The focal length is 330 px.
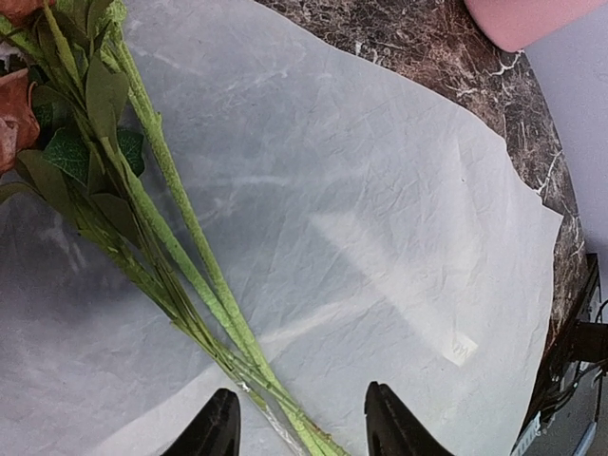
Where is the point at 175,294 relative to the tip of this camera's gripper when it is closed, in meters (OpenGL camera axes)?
(-0.060, 0.023, -0.054)

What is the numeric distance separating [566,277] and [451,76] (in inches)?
13.80

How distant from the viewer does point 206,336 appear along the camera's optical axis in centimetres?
15.5

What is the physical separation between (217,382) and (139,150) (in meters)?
0.137

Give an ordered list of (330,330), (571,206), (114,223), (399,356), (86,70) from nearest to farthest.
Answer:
(86,70)
(114,223)
(330,330)
(399,356)
(571,206)

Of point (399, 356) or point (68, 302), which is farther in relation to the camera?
point (399, 356)

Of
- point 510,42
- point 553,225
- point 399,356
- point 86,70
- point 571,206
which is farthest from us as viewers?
point 571,206

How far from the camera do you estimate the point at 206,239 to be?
0.577ft

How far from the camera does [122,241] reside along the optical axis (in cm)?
13.8

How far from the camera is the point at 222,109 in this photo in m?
0.186

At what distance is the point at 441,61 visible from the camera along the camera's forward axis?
0.278m

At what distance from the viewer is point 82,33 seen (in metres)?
0.106

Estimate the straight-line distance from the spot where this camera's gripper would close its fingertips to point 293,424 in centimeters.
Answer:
11.5

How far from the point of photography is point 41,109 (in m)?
0.110

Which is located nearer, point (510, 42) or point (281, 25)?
point (281, 25)

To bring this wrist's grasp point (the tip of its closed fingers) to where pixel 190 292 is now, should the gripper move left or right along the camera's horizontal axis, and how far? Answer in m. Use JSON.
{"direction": "left", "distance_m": 0.059}

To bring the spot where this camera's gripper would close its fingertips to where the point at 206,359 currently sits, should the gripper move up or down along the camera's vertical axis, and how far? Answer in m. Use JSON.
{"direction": "down", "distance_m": 0.020}

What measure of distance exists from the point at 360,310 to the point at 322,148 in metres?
0.110

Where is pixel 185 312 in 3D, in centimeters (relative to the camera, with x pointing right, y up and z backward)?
(-5.3, -4.0, -14.9)

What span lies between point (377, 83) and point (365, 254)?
5.29 inches

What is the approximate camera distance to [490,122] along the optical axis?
30.3 centimetres

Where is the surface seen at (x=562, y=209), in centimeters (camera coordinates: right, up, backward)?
(40.3, 3.0, -37.7)

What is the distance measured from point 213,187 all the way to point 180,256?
0.045m

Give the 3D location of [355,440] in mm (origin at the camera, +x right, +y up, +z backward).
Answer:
(45, -157, -206)

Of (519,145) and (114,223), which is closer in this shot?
(114,223)

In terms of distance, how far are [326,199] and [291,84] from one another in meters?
0.082

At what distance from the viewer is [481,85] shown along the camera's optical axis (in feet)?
1.000
